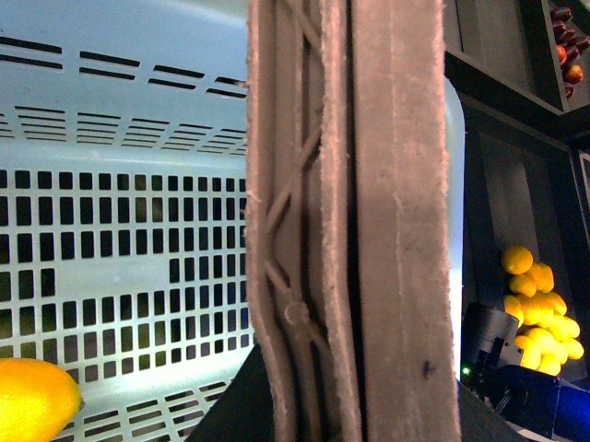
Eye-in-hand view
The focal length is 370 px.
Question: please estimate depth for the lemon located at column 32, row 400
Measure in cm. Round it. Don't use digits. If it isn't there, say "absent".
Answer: Twenty-two centimetres.

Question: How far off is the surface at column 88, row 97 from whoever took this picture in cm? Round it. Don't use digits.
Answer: Eighteen centimetres.

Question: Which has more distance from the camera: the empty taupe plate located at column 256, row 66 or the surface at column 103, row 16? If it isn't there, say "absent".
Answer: absent

